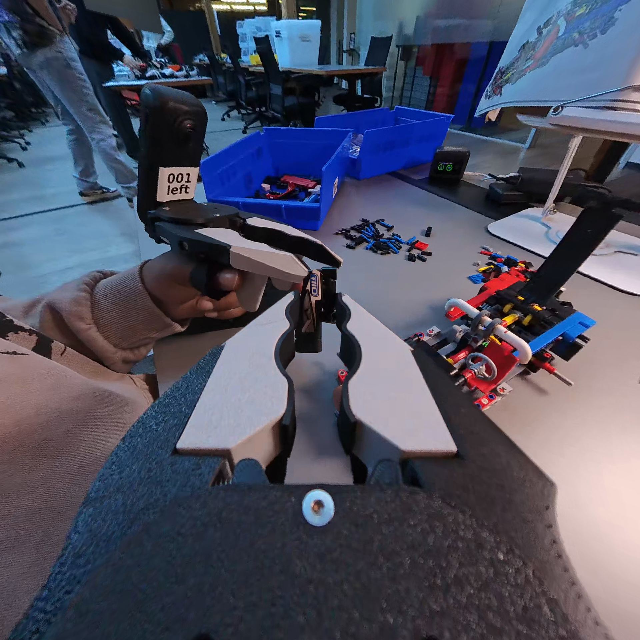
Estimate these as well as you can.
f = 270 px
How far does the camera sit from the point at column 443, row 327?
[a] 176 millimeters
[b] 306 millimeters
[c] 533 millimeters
b
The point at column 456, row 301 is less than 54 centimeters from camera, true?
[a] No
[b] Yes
b
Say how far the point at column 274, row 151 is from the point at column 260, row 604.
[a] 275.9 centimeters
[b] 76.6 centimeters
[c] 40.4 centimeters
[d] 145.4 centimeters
b
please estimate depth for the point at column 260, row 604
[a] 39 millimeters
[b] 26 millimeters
a
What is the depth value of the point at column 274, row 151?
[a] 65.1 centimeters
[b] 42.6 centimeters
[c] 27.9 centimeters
a
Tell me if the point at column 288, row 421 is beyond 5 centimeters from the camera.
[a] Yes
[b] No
a
